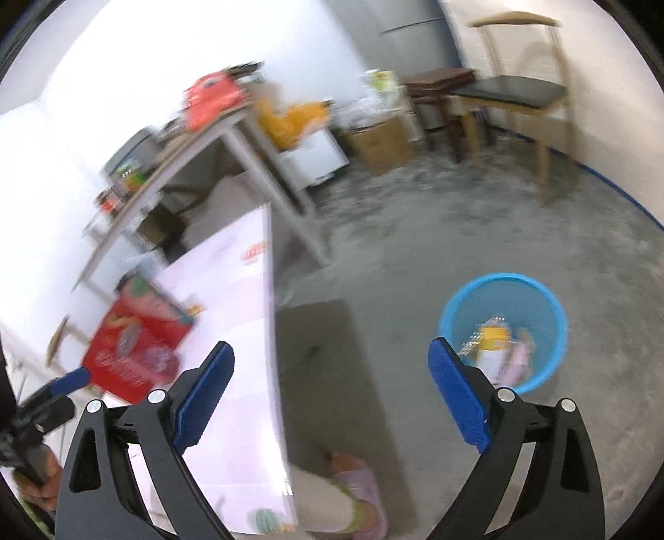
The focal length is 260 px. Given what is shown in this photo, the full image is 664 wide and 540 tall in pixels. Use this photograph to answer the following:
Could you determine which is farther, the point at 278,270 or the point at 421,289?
the point at 278,270

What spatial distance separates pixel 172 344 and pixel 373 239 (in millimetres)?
862

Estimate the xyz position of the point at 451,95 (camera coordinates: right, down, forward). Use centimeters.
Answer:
(53.4, -78.4, 82.4)

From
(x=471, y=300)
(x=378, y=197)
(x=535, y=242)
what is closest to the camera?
(x=471, y=300)

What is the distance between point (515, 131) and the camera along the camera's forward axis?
0.865m

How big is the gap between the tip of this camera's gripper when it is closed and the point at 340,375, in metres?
0.658

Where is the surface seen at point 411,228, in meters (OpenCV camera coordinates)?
(0.327, -0.185, 0.975)

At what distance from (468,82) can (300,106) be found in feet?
3.532

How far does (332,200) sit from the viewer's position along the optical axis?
4.723 feet

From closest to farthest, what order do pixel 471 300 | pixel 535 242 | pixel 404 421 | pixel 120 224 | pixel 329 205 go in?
pixel 471 300 < pixel 404 421 < pixel 535 242 < pixel 120 224 < pixel 329 205

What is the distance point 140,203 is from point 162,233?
0.957 m

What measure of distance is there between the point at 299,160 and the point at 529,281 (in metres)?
1.451

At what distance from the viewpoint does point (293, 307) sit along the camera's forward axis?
40.38 inches

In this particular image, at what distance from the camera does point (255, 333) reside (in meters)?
0.290

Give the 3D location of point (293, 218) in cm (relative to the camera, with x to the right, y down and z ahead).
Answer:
(-13.5, -20.9, 92.8)

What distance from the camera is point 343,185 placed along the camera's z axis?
4.897 feet

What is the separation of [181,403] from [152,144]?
103.9 cm

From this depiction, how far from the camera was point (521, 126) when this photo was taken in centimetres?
88.5

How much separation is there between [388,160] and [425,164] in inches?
8.28

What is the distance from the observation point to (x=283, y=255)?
1303mm

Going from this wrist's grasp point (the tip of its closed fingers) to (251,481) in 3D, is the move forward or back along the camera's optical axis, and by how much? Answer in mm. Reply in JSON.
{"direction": "forward", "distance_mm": 31}

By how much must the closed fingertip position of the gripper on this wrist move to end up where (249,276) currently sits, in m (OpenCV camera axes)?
(-0.125, -0.034, 0.251)

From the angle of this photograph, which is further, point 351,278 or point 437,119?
point 437,119

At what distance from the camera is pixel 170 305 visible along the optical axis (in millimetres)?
349

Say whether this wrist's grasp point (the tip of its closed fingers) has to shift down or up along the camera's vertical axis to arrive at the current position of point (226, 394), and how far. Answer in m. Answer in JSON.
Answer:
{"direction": "down", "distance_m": 0.094}

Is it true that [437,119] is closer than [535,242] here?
No

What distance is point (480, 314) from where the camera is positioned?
49.7 cm
